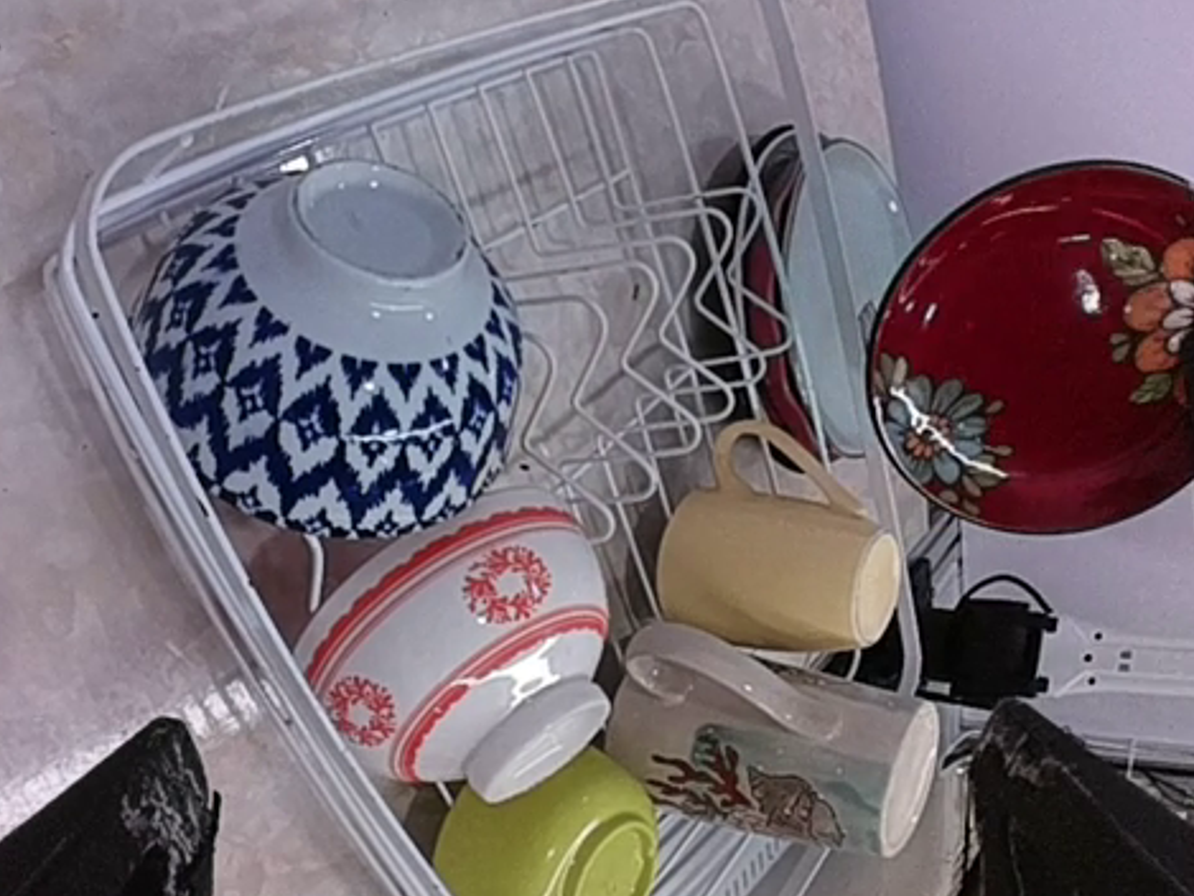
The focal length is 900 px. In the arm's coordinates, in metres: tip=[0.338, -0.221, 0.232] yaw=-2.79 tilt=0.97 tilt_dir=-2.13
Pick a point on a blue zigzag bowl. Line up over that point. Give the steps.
Blue zigzag bowl: at (327, 324)
Going straight down, the gripper lands at: (44, 537)
Gap right in the image ≈ 0.038 m
Gap up in the image ≈ 0.061 m
Image right, in the arm's axes = (cos(yaw), sin(yaw)) = (cos(-2.79), sin(-2.79)) = (-0.939, -0.344)
Image up, in the arm's axes = (-sin(yaw), cos(yaw)) = (0.344, -0.939)
Move = gap right * image right + gap up * image up = 0.038 * (-0.939, -0.344) + 0.061 * (0.344, -0.939) = (-0.015, -0.070) m
Target = tip + move = (0.338, -0.221) + (-0.015, -0.070) = (0.323, -0.291) m
Distance to move = sqrt((-0.015)^2 + (-0.070)^2) = 0.072 m
Lined up to begin with (within 0.02 m)? 0.072 >= 0.02, so no
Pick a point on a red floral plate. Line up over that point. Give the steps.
Red floral plate: at (1039, 316)
Going straight down, the gripper lands at: (44, 537)
Gap right in the image ≈ 0.254 m
Gap up in the image ≈ 0.065 m
Image right, in the arm's axes = (cos(yaw), sin(yaw)) = (cos(-2.79), sin(-2.79)) = (-0.939, -0.344)
Image up, in the arm's axes = (-sin(yaw), cos(yaw)) = (0.344, -0.939)
Move = gap right * image right + gap up * image up = 0.254 * (-0.939, -0.344) + 0.065 * (0.344, -0.939) = (-0.216, -0.148) m
Target = tip + move = (0.338, -0.221) + (-0.216, -0.148) = (0.122, -0.369) m
Distance to move = sqrt((-0.216)^2 + (-0.148)^2) = 0.262 m
Lined up to begin with (within 0.02 m)? 0.262 >= 0.02, so no
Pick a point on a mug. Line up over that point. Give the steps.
Mug: at (767, 571)
Going straight down, the gripper lands at: (44, 537)
Gap right in the image ≈ 0.288 m
Gap up in the image ≈ -0.042 m
Image right, in the arm's axes = (cos(yaw), sin(yaw)) = (cos(-2.79), sin(-2.79)) = (-0.939, -0.344)
Image up, in the arm's axes = (-sin(yaw), cos(yaw)) = (0.344, -0.939)
Move = gap right * image right + gap up * image up = 0.288 * (-0.939, -0.344) + (-0.042) * (0.344, -0.939) = (-0.285, -0.060) m
Target = tip + move = (0.338, -0.221) + (-0.285, -0.060) = (0.053, -0.281) m
Distance to move = sqrt((-0.285)^2 + (-0.060)^2) = 0.291 m
Lined up to begin with (within 0.02 m)? 0.291 >= 0.02, so no
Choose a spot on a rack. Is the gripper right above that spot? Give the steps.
Rack: at (576, 126)
Going straight down, the gripper lands at: (44, 537)
Gap right in the image ≈ 0.249 m
Gap up in the image ≈ 0.175 m
Image right, in the arm's axes = (cos(yaw), sin(yaw)) = (cos(-2.79), sin(-2.79)) = (-0.939, -0.344)
Image up, in the arm's axes = (-sin(yaw), cos(yaw)) = (0.344, -0.939)
Move = gap right * image right + gap up * image up = 0.249 * (-0.939, -0.344) + 0.175 * (0.344, -0.939) = (-0.174, -0.250) m
Target = tip + move = (0.338, -0.221) + (-0.174, -0.250) = (0.164, -0.471) m
Distance to move = sqrt((-0.174)^2 + (-0.250)^2) = 0.305 m
Lined up (within 0.02 m)? 0.305 >= 0.02, so no
